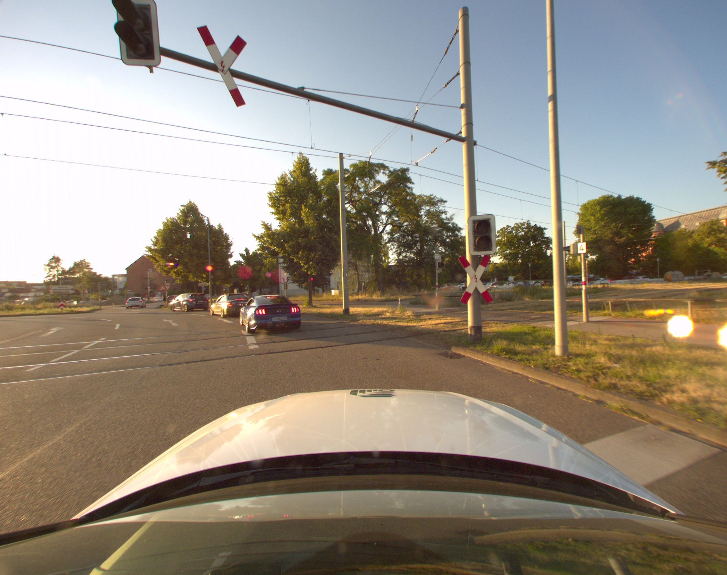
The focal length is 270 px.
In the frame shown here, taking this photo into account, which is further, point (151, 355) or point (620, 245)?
point (620, 245)

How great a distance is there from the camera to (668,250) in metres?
67.6

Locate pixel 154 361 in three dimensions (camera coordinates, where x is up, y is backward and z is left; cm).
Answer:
(-167, -611, 482)

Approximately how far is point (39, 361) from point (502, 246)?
8249cm

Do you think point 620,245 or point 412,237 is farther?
point 620,245

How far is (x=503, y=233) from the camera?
68.4 meters

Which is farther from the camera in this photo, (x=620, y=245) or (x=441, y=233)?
(x=620, y=245)

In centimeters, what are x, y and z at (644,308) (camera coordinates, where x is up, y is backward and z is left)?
(-107, -1285, -1303)

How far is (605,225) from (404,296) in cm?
7473

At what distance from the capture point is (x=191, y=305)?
75.8ft

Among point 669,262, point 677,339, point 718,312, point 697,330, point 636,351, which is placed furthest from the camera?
point 669,262

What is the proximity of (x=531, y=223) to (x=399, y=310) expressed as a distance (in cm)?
6814

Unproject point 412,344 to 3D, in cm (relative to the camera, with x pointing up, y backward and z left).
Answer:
(-151, -711, -115)

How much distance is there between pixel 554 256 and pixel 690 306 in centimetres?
1189

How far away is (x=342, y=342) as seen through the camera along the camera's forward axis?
776cm

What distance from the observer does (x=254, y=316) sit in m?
9.23

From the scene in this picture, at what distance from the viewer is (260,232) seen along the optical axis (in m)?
18.0

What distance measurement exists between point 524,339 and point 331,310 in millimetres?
11738

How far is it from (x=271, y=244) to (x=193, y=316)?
22.9 ft

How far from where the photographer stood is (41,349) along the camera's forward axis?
7.74m

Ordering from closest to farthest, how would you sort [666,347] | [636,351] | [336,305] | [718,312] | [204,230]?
[636,351] → [666,347] → [718,312] → [336,305] → [204,230]

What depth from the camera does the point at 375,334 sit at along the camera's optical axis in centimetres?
883

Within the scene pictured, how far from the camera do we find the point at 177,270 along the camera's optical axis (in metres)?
33.5
